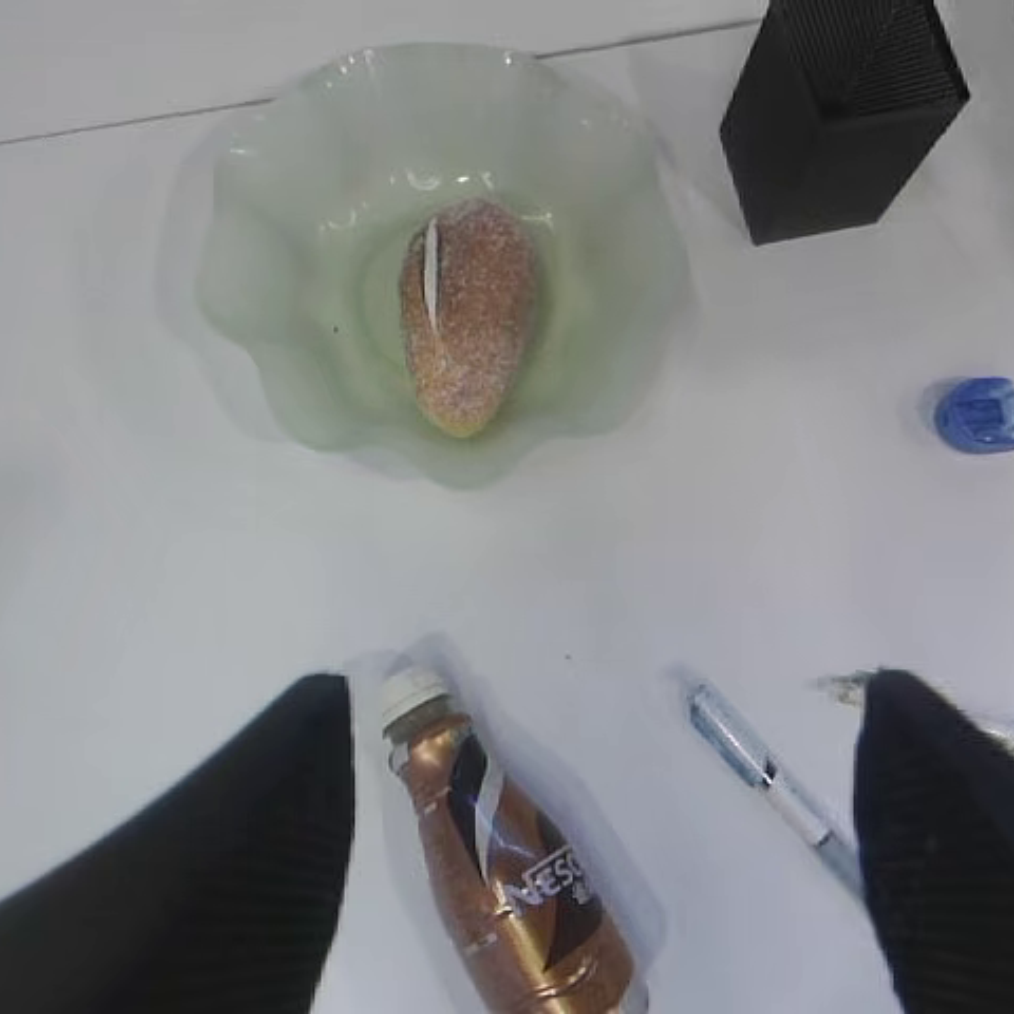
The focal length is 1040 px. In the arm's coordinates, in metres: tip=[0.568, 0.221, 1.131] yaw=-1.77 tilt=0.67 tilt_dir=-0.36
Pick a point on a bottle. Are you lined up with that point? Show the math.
Bottle: pixel (522, 877)
Where the gripper would land if it went straight down: (495, 770)
Error right in the image ≈ 0.011 m
Error up in the image ≈ -0.040 m
Image right, in the arm's axes = (cos(yaw), sin(yaw)) = (cos(-1.77), sin(-1.77)) = (-0.198, -0.980)
Image up, in the arm's axes = (-sin(yaw), cos(yaw)) = (0.980, -0.198)
Move = error right * image right + error up * image up = 0.011 * (-0.198, -0.980) + (-0.040) * (0.980, -0.198) = (-0.041, -0.003) m
New position = tip + move = (0.568, 0.221) + (-0.041, -0.003) = (0.527, 0.218) m
Length of the move = sqrt((-0.041)^2 + (-0.003)^2) = 0.041 m
Lined up (within 0.02 m)? 0.041 >= 0.02, so no
